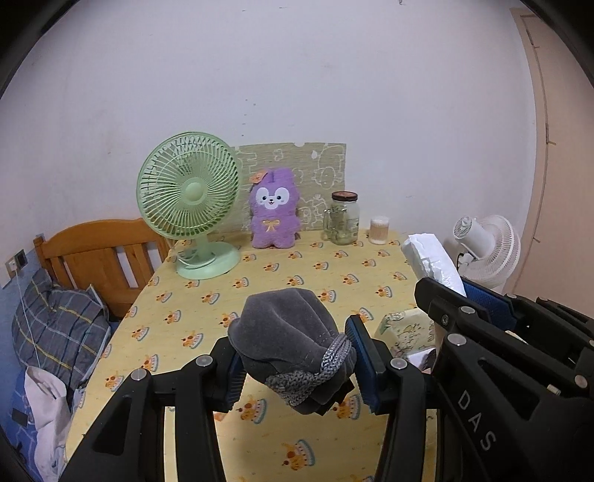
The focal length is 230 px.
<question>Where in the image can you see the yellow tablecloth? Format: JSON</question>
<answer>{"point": [281, 274]}</answer>
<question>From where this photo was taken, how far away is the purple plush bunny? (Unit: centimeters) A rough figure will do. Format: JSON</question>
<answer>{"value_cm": 58}</answer>
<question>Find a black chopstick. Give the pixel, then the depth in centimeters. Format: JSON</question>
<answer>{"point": null, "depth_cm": null}</answer>
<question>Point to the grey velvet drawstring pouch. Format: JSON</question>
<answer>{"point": [287, 340]}</answer>
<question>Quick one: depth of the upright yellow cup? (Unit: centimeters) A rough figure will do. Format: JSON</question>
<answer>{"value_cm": null}</answer>
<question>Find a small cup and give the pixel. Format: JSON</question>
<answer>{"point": [379, 230]}</answer>
